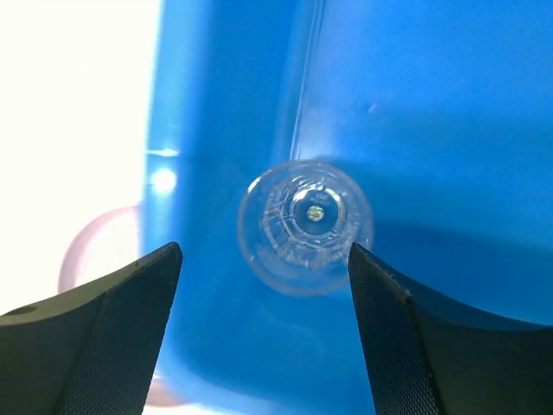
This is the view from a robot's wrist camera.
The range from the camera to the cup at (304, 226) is 29.0 cm.
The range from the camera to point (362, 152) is 27.9 cm.
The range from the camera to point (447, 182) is 26.8 cm.
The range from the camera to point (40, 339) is 6.1 cm.
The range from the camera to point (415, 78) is 26.5 cm.
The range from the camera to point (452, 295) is 27.7 cm.
